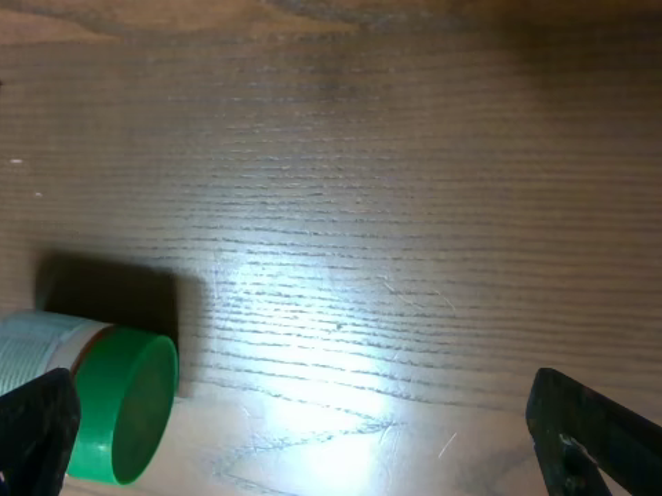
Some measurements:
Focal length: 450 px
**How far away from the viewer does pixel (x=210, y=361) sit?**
22.6 centimetres

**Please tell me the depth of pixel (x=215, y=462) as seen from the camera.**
24.6 centimetres

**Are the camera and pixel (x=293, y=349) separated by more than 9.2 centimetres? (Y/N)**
Y

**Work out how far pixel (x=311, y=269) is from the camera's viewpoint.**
20.6 centimetres

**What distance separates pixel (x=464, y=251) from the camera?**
19.8 centimetres

